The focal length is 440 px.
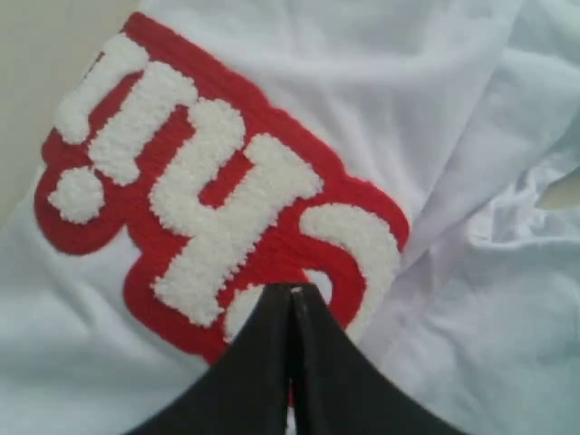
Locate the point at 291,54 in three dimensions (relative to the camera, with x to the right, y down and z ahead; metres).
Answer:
(0.001, -0.065, 0.202)

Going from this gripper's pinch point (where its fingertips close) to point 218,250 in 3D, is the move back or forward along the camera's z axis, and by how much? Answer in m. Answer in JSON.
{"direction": "forward", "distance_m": 0.073}

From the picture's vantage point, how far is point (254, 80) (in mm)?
201

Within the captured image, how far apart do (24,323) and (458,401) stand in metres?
0.19

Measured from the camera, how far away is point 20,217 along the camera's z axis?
0.20 m

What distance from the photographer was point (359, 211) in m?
0.19

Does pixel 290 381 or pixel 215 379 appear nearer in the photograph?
pixel 215 379

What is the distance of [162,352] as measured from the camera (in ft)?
0.63

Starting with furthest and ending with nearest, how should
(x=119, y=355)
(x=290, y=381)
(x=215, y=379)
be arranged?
(x=119, y=355), (x=290, y=381), (x=215, y=379)

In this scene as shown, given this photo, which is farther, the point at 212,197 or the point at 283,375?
the point at 212,197

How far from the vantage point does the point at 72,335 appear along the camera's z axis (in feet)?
0.62

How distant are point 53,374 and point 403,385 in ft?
0.49

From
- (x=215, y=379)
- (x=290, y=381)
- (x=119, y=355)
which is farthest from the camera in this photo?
(x=119, y=355)

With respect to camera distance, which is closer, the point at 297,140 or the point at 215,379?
the point at 215,379

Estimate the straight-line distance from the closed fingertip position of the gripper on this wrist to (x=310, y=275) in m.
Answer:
0.07

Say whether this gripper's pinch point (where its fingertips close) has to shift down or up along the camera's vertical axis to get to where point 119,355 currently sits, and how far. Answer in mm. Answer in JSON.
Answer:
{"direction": "down", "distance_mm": 35}

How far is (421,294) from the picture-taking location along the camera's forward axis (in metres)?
0.19

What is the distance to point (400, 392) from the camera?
0.230 ft

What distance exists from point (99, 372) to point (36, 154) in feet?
0.33

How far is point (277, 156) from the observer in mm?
198

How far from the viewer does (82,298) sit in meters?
0.19

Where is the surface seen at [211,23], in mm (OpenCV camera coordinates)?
(-35, -81, 208)

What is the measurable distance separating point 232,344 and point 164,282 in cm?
11.6

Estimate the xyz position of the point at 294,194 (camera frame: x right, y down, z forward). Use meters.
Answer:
(0.003, -0.001, 0.195)

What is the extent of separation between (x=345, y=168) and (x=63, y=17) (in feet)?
0.50

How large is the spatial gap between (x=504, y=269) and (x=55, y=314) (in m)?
0.19

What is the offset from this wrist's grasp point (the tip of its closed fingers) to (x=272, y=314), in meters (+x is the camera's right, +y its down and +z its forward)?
(-0.005, -0.007, -0.023)
